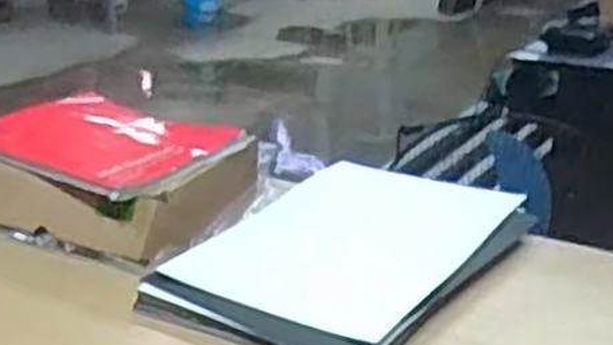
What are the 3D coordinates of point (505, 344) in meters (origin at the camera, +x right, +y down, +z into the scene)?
(0.190, 0.163, 0.903)

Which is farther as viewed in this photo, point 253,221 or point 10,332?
point 253,221

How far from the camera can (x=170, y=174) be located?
110.7cm

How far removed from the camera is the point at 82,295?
99.4 centimetres

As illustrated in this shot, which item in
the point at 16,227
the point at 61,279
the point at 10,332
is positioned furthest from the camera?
the point at 16,227

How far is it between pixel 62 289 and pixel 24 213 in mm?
162

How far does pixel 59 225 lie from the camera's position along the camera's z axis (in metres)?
1.098

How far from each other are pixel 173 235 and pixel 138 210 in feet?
0.163

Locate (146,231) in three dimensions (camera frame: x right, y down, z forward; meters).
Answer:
(-0.181, 0.066, 1.059)

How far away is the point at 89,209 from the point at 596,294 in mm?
566

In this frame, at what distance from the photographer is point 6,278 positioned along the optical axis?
1.029m

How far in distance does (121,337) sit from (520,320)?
0.396m

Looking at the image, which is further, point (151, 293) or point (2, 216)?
point (2, 216)

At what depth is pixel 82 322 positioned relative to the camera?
934 mm

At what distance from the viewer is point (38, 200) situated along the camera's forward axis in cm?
112.3

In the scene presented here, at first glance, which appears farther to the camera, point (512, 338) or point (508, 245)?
point (508, 245)

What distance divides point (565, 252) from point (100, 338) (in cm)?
53.6

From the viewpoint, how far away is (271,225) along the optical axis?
110.9cm

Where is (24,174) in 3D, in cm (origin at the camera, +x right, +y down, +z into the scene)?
(-34.6, 0.3, 114.6)

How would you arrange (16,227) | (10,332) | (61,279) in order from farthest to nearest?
(16,227), (61,279), (10,332)

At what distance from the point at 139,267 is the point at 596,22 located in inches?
78.54

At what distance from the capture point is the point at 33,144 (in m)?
1.250

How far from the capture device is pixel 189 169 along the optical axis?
1137 millimetres
